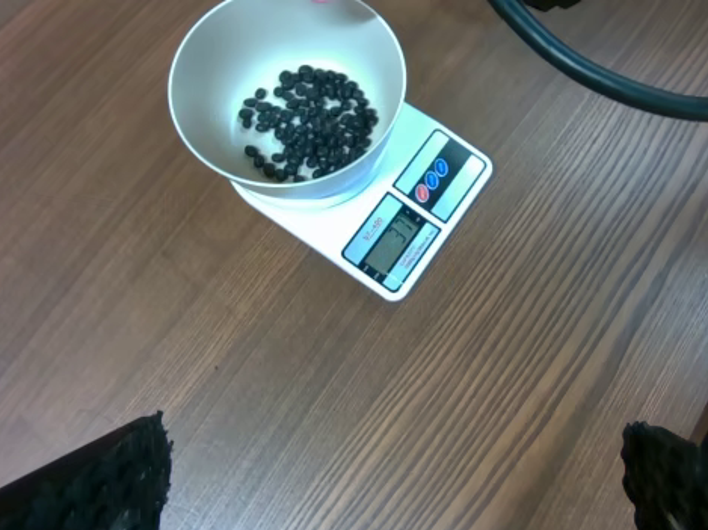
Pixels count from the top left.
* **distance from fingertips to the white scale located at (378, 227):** 31.6 centimeters
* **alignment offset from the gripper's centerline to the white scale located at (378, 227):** 2.4 centimeters left; 7.1 centimeters down
